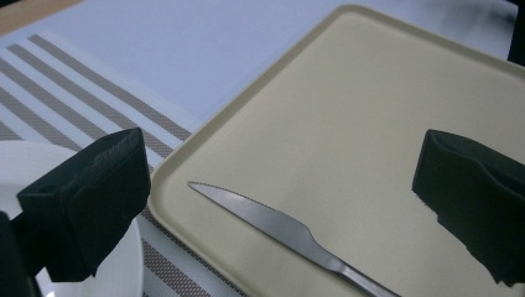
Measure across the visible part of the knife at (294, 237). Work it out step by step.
Actual size ~ 2.0 cm
Endpoints: (288, 248), (302, 225)
Size in pixels = sqrt((302 - 288)**2 + (248 - 225)**2) = 27 px
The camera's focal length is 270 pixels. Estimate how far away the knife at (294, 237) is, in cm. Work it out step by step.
Depth = focal length * actual size / size in pixels = 270 * 2.0 / 27 = 20.0 cm
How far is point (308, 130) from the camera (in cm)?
25.6
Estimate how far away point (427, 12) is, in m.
0.410
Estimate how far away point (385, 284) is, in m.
0.183
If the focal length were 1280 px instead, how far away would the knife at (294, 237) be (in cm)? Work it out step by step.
Depth = focal length * actual size / size in pixels = 1280 * 2.0 / 27 = 94.8 cm
